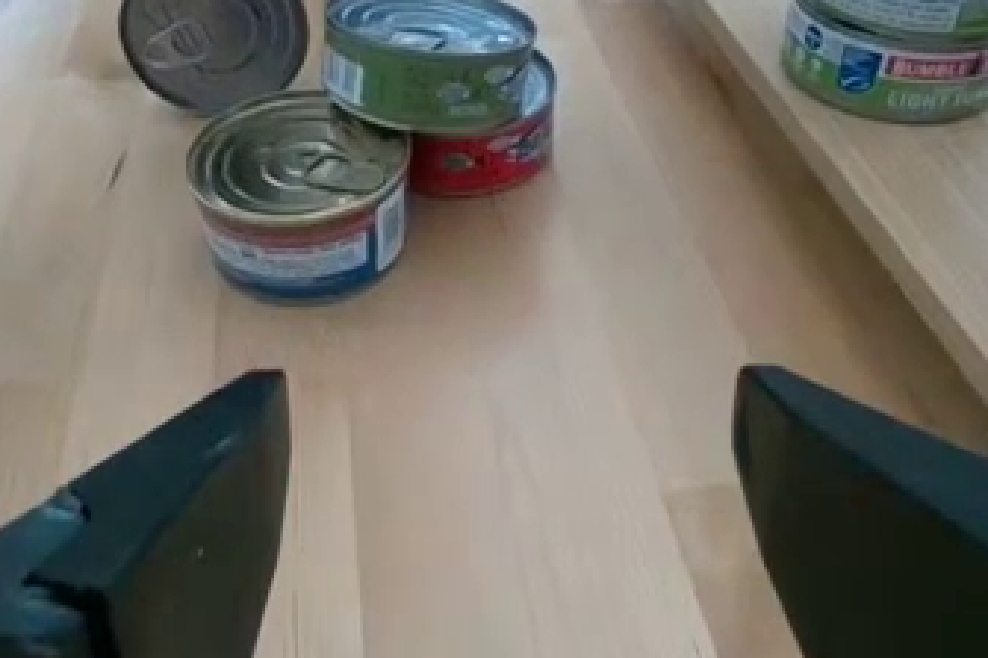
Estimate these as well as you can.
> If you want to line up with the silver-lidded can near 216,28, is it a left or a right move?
The answer is left.
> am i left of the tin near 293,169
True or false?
false
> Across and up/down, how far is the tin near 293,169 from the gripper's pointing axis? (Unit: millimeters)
Shift 56 millimeters left and 45 millimeters down.
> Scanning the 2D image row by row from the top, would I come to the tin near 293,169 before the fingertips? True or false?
True.
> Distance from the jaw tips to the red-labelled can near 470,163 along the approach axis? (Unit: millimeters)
It's 288 millimeters.
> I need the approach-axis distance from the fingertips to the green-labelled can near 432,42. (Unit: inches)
Approx. 10.7 inches.
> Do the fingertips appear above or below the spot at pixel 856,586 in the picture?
The fingertips appear above the spot at pixel 856,586 in the picture.
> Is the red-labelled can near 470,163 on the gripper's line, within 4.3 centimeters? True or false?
false
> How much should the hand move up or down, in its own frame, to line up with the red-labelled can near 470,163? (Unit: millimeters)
Shift 53 millimeters down.
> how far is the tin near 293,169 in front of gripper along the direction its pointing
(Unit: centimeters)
Estimated 25.1 centimeters.
